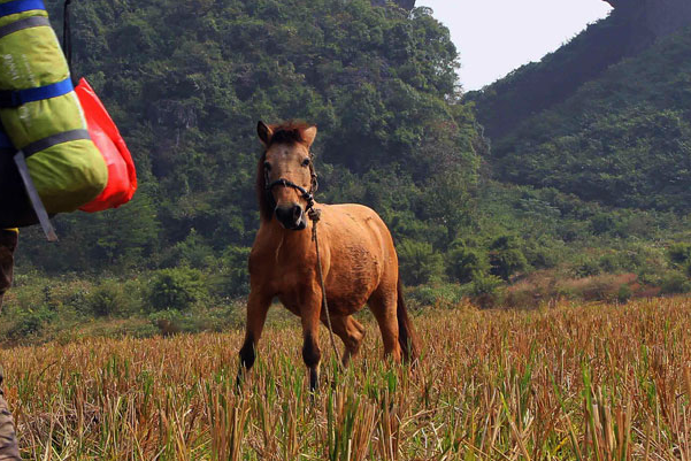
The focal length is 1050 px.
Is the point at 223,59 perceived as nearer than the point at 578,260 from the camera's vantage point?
No

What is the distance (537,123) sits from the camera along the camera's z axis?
50863mm

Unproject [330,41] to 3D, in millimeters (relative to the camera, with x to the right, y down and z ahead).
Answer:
(-614, -7539, 41857)

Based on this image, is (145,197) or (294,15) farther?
(294,15)

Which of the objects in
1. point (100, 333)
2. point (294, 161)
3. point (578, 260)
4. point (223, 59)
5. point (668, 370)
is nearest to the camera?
point (668, 370)

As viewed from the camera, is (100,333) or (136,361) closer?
(136,361)

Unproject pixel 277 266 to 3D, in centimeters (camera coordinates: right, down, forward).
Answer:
(-42, 22, 647)

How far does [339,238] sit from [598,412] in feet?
17.4

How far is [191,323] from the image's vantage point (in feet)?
63.6

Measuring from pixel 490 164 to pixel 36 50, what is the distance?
45390 millimetres

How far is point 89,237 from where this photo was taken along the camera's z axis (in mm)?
31695

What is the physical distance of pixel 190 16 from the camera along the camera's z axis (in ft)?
132

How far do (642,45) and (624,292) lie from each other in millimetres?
35236

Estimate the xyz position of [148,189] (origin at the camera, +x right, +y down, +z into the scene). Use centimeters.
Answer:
(-660, -139, 3493)

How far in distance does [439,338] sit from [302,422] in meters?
4.83

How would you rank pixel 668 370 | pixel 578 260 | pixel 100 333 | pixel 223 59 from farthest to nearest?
pixel 223 59, pixel 578 260, pixel 100 333, pixel 668 370

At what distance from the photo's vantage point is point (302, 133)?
623 centimetres

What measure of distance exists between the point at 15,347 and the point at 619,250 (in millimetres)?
23775

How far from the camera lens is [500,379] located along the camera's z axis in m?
4.63

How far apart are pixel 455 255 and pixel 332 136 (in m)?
11.1

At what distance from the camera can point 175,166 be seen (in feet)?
119

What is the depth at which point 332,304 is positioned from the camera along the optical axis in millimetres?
7444

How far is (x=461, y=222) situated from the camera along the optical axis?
35.6 metres
